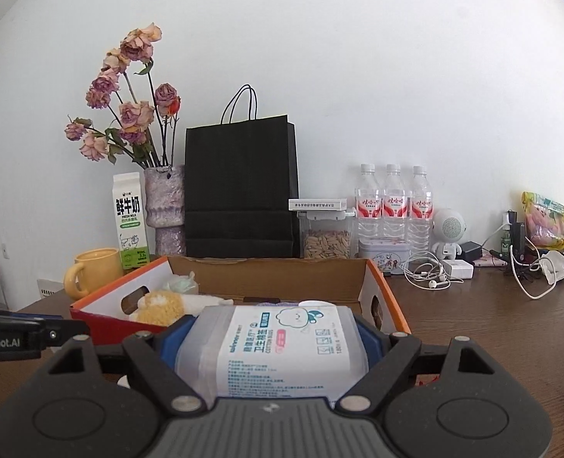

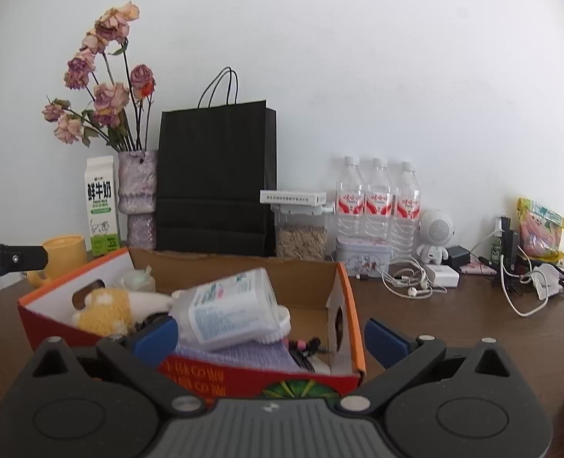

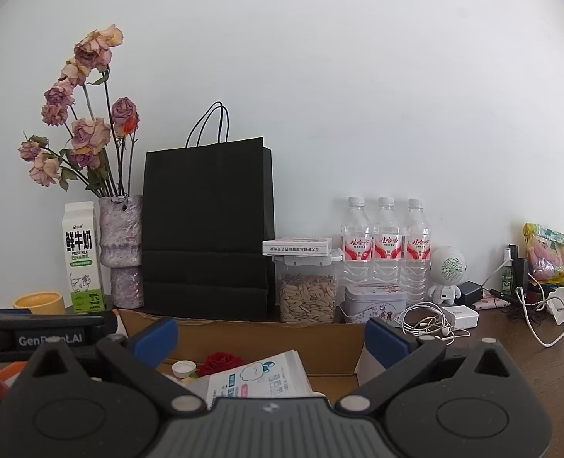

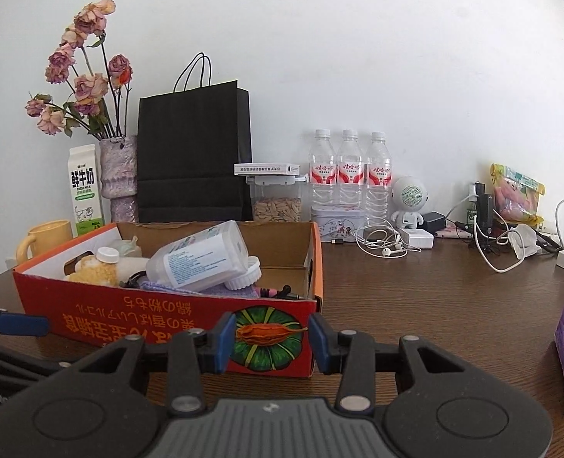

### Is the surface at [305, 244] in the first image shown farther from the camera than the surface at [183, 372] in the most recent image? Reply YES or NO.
YES.

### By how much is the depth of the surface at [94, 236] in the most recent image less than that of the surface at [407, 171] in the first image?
27.2 cm.

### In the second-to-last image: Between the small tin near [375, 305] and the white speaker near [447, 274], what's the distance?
~18.6 cm.

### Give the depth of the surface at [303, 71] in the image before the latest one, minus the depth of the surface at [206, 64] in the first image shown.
-11.4 cm.

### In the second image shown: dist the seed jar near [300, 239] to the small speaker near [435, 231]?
~29.3 cm.

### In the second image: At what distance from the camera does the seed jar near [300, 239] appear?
~54.8 cm.

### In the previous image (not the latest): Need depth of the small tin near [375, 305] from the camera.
~45.2 cm.

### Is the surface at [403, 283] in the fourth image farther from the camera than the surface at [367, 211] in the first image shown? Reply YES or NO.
NO.

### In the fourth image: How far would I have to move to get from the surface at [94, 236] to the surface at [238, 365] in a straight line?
~31.6 cm.

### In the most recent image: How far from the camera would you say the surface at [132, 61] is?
~63.8 cm.

